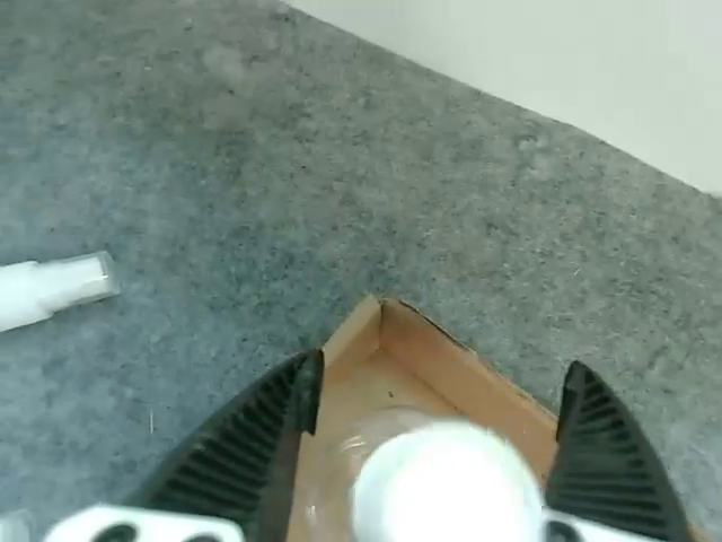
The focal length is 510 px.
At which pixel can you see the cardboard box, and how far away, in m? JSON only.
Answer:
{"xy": [461, 367], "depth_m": 0.168}

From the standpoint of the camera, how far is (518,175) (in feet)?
0.786

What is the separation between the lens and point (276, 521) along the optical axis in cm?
8.8

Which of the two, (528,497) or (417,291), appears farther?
(417,291)

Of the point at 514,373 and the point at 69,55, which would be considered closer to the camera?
the point at 514,373

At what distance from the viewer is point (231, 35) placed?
25.8cm

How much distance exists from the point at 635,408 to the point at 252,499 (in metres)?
0.173

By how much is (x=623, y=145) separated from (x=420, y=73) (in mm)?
105

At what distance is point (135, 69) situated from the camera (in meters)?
0.244

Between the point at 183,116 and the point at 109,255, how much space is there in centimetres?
7.4

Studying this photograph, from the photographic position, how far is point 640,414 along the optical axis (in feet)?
0.659

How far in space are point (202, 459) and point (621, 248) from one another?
0.672 feet

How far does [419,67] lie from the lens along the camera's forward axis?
26.1cm

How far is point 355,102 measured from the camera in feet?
0.816

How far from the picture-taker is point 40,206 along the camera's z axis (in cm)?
21.2

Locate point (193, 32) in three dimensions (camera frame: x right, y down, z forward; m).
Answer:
(-0.091, -0.120, 0.256)

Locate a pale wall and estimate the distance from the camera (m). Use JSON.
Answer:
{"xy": [540, 57], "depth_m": 0.227}

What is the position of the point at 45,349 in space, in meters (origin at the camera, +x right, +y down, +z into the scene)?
(-0.122, 0.029, 0.190)

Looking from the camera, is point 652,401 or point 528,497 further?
point 652,401
